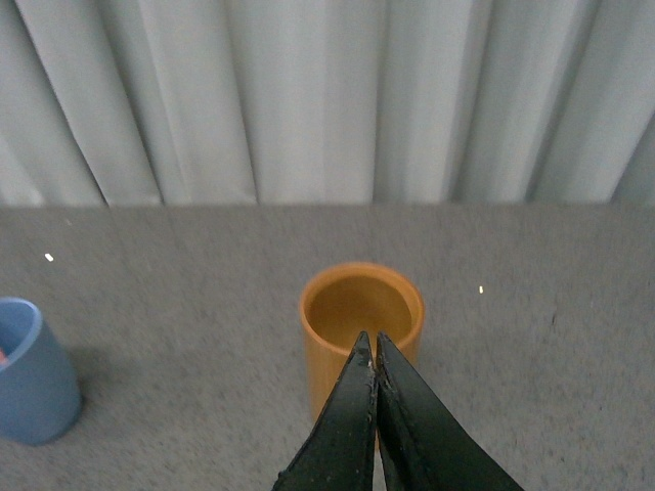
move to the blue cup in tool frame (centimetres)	left: 21.9, down: 16.7, forward: 12.7
